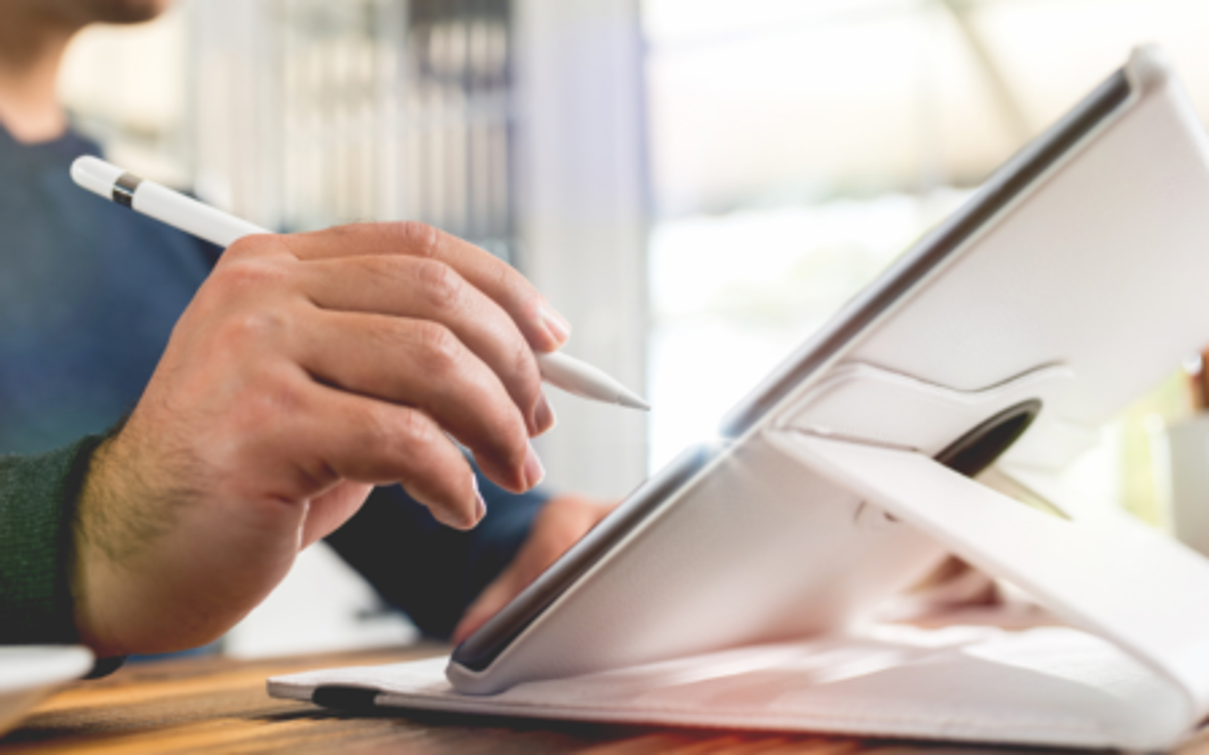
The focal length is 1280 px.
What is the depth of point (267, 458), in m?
0.305
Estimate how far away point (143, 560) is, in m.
0.319
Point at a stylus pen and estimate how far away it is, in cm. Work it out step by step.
Pixel: (240, 229)
Endpoints: (73, 165), (648, 407)
Size in the image = √((648 - 73)² + (407 - 165)²) = 624 px
Physical size ≈ 18.1 cm
Depth = focal length · physical size / size in the image = 1280 · 18.1 / 624 = 37.1 cm
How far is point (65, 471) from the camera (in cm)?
32.8
